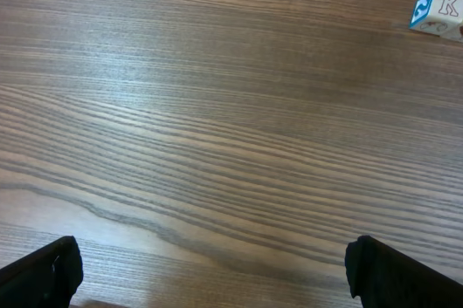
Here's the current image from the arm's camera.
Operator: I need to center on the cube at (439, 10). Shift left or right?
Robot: right
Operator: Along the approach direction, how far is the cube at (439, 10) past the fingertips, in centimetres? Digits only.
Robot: 20.9
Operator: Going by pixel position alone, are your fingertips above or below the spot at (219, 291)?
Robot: above
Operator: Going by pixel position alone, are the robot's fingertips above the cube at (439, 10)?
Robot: no
